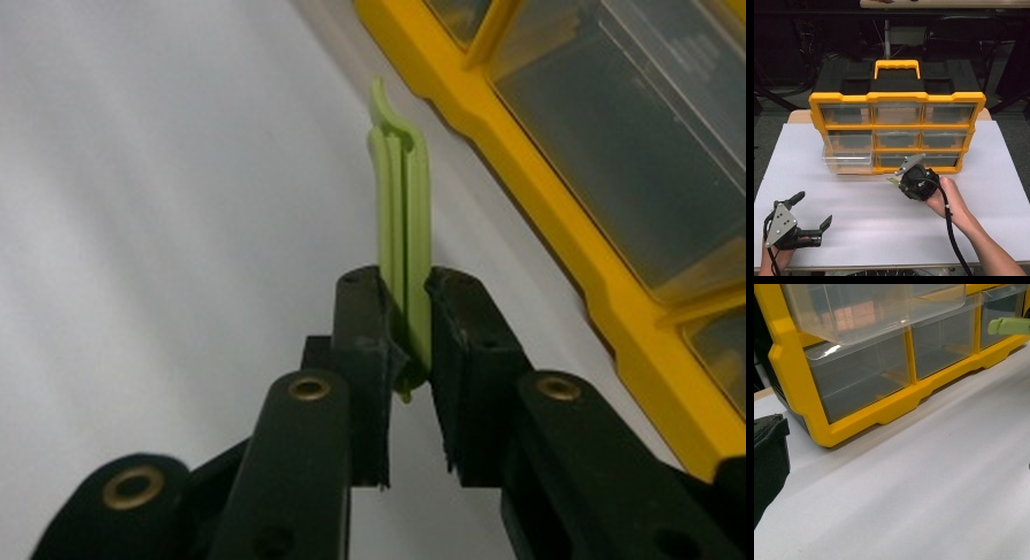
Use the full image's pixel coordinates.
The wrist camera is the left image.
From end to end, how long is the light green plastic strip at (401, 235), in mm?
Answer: That's around 42mm.
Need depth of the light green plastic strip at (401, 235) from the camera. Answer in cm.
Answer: It's roughly 8.6cm from the lens.
